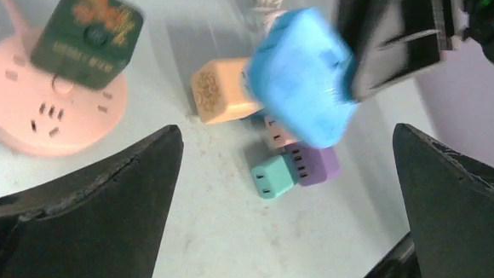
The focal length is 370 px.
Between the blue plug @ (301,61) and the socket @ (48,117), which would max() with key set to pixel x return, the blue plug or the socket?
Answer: the blue plug
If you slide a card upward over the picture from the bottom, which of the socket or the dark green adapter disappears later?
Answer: the dark green adapter
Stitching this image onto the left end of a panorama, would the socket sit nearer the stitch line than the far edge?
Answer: no
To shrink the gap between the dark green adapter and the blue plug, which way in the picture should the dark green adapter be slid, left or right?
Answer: right
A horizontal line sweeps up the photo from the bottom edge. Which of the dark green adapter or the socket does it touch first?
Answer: the socket
